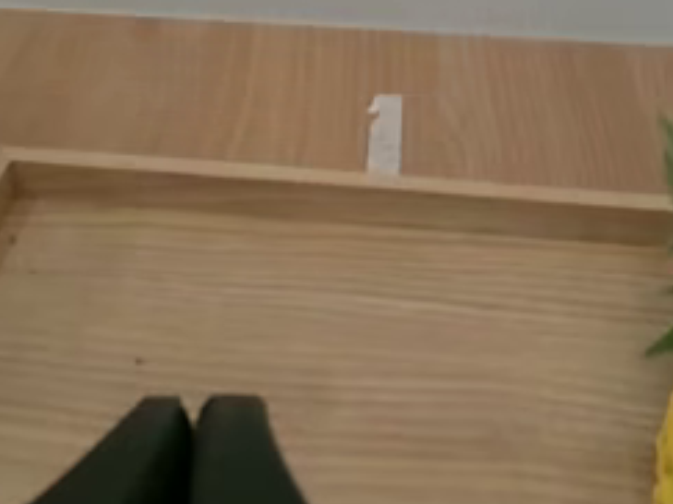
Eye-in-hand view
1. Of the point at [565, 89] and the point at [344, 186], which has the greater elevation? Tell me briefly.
It's the point at [344, 186].
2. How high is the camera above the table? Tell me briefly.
The camera is at 224 millimetres.
